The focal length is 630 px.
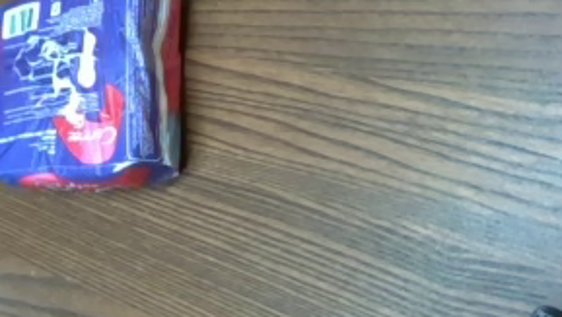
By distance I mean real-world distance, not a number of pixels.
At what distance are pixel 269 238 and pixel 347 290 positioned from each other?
5.1 centimetres

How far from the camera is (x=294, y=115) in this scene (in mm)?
353

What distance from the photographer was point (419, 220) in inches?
12.53

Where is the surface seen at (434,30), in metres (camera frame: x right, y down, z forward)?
(0.077, -0.065, 0.325)

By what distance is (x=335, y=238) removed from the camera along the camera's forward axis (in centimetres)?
33.5

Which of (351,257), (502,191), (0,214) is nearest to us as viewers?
(502,191)

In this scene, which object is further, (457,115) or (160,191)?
(160,191)

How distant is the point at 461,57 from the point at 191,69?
159 mm

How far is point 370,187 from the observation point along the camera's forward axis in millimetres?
330

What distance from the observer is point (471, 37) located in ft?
1.037

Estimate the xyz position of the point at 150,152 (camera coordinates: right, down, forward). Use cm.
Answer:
(-7.1, -0.3, 33.9)

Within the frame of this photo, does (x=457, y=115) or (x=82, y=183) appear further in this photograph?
(x=82, y=183)

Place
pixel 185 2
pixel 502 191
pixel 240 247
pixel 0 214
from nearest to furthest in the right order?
pixel 502 191 → pixel 240 247 → pixel 185 2 → pixel 0 214

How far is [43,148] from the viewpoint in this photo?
13.93 inches

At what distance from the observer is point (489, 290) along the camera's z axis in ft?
0.990

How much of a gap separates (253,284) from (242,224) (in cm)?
3.3

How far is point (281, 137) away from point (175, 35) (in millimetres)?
92

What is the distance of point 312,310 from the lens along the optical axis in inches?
13.25

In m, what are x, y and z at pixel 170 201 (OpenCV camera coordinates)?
(-0.068, 0.026, 0.382)

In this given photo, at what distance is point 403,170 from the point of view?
324 millimetres

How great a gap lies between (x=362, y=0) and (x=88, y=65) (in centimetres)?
15.7

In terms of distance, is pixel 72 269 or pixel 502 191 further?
pixel 72 269

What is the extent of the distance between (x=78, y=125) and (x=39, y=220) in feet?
0.383
